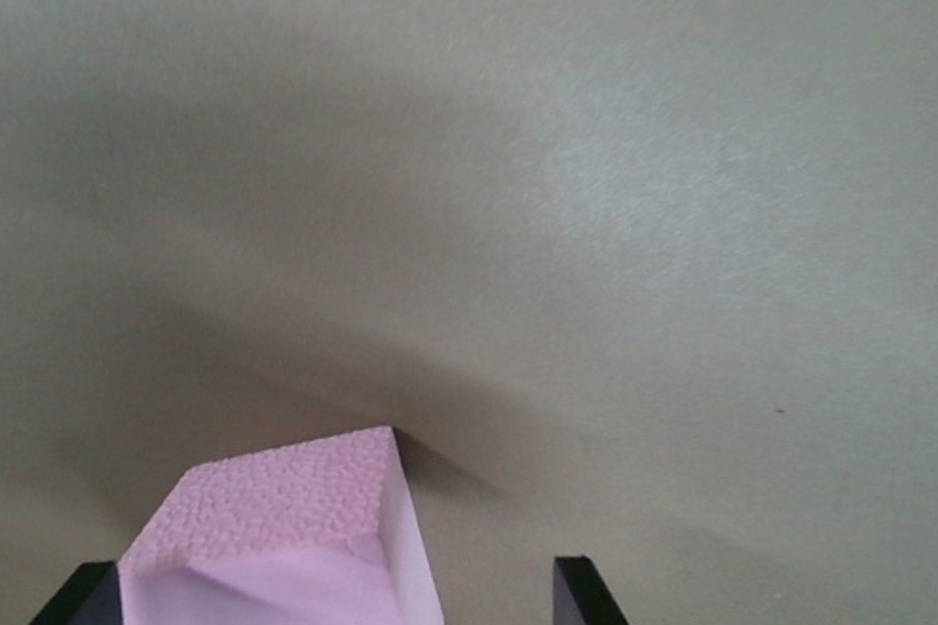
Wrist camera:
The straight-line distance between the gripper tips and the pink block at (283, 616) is 18 mm.
